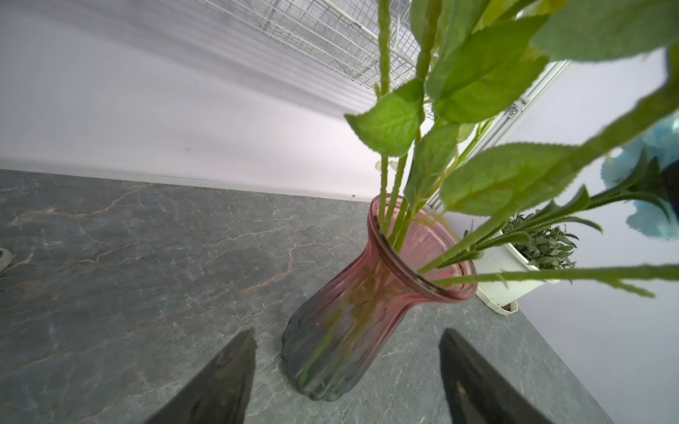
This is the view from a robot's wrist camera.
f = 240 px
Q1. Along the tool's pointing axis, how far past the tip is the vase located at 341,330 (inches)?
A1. 3.2in.

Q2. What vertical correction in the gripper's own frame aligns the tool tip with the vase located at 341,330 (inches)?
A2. Down: 3.8in.

